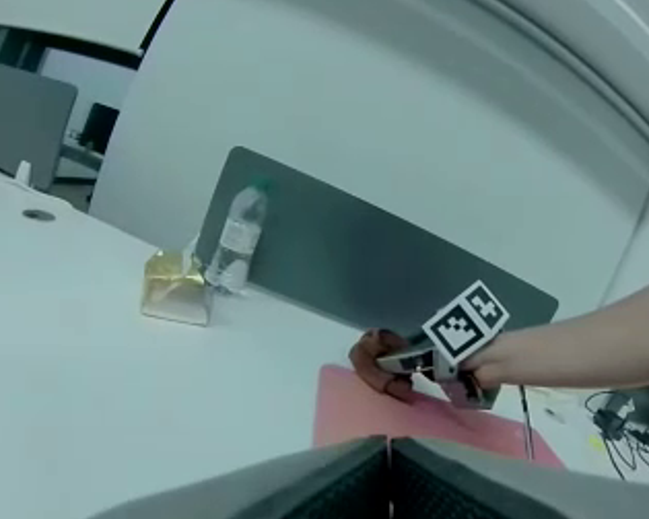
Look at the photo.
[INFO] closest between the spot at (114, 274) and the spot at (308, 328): The spot at (114, 274)
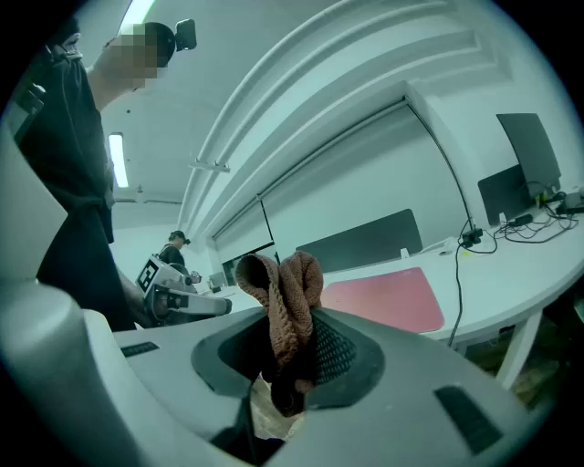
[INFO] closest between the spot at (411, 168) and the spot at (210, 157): The spot at (411, 168)
